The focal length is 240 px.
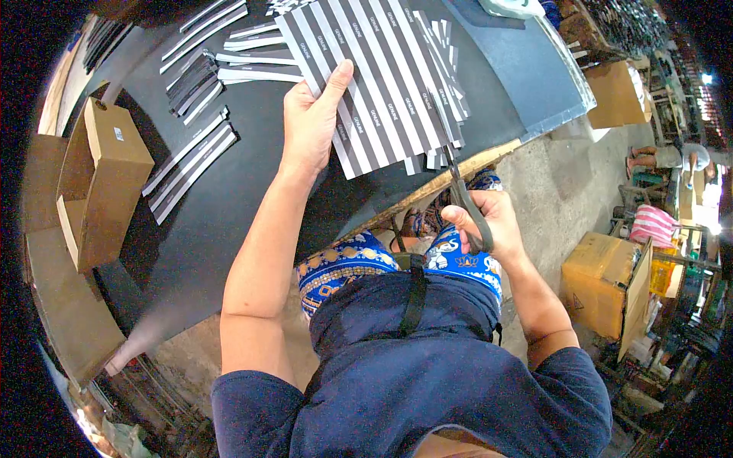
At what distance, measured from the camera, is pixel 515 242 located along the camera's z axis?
23.7cm

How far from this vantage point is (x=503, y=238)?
0.771ft

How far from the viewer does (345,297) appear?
374 mm

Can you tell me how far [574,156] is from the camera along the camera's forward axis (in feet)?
4.039

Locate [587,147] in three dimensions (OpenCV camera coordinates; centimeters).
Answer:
(162.8, -61.5, 121.4)

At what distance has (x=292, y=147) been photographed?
20.4cm

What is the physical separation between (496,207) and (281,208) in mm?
231

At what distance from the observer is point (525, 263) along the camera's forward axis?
9.60 inches

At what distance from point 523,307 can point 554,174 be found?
142.8 cm

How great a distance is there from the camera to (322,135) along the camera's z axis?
0.671 feet

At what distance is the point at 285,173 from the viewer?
210 millimetres

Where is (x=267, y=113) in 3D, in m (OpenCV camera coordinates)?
(-0.149, -0.150, 0.261)

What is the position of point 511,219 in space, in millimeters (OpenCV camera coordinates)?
(150, -7, 236)

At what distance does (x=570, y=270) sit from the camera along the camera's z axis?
124.8 centimetres
